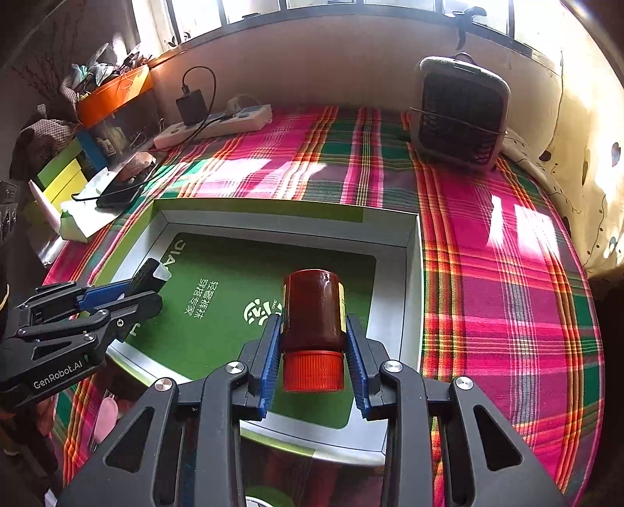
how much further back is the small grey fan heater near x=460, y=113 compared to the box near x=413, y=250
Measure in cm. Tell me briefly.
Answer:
My estimate is 4.1 cm.
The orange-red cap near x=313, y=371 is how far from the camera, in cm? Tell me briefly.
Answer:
Roughly 8.9 cm from the viewpoint.
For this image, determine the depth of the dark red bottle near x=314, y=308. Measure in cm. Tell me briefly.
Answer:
I'd say 10.4 cm.
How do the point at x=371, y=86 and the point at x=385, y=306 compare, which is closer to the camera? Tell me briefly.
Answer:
That's the point at x=385, y=306.
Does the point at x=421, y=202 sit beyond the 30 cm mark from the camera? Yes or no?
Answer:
No.
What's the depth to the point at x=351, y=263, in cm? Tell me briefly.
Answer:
It's 17.1 cm away.
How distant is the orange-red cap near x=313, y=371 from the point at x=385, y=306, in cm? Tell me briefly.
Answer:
Estimated: 7.7 cm.
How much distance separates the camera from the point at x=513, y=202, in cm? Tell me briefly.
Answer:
That's 20.1 cm.
